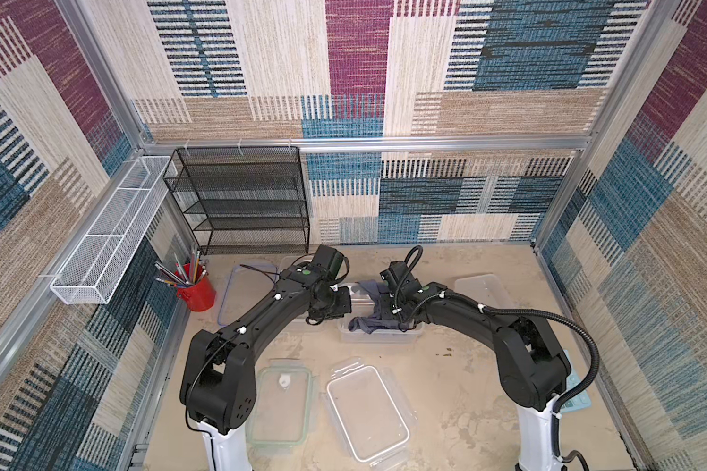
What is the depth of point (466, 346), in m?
0.994
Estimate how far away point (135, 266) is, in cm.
93.2
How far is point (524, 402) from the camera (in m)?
0.549
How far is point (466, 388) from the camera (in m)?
0.914
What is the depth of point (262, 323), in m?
0.554
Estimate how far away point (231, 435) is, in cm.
53.0
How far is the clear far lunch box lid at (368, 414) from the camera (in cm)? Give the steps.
Actual span ≈ 22.3 cm
Edges: (325, 396), (410, 432)
Span in pixels = √((410 − 325)² + (432 − 396)²) = 92 px
Focal length ≈ 360 px
Depth = focal length × actual span ÷ span in pixels = 360 × 22.3 ÷ 92 = 87.3 cm
